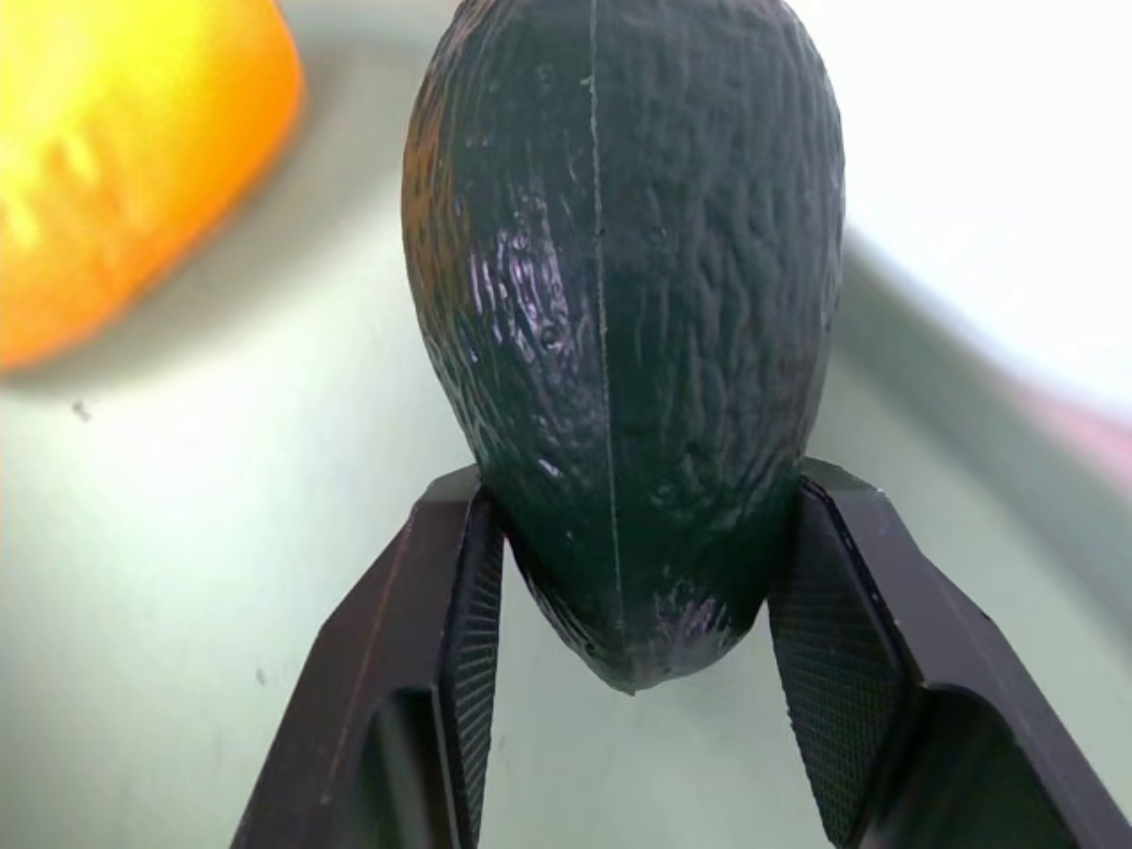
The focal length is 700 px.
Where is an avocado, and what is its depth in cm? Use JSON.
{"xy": [623, 181], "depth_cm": 6.1}
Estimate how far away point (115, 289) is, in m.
0.121
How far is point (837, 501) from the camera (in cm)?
7.4
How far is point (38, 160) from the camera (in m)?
0.106
